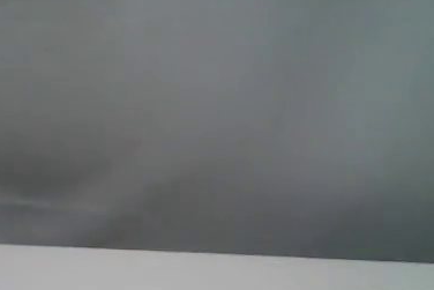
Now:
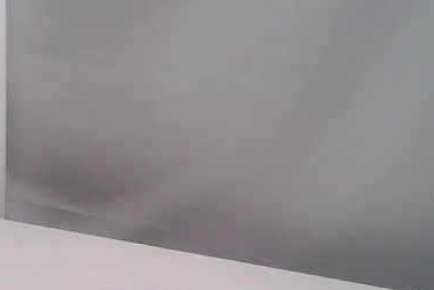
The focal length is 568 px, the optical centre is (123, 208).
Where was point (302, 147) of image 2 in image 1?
[301, 92]
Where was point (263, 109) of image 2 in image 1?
[246, 51]
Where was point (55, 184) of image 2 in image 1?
[3, 177]
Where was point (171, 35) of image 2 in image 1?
out of view
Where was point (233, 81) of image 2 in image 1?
[203, 20]
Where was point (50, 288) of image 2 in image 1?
out of view
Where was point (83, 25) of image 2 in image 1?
out of view
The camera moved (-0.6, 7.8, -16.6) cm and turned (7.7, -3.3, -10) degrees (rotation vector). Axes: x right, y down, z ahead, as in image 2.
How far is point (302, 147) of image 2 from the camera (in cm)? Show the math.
Match in image 1: (301, 92)
Lens distortion: small
Without the rotation = (301, 92) rotated by (-7.7, 3.3, 10) degrees = (346, 203)
Parallax in y = 203 - 147 = 56 px
Pixels from centre = 203 - 208 = -5 px
Depth = (focal length * move down - pixels from centre * move ahead) / parallax = (568 * 7.8 - (-5) * (-16.6)) / 56 = (4430.4 - 83) / 56 = 4347.4 / 56 = 77.6 cm
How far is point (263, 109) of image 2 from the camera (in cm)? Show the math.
Match in image 1: (246, 51)
Lens distortion: small
Without the rotation = (246, 51) rotated by (-7.7, 3.3, 10) degrees = (296, 155)
Parallax in y = 155 - 109 = 46 px
Pixels from centre = 155 - 208 = -53 px
Depth = (focal length * move down - pixels from centre * move ahead) / parallax = (568 * 7.8 - (-53) * (-16.6)) / 46 = (4430.4 - 879.8) / 46 = 3550.6 / 46 = 77.2 cm
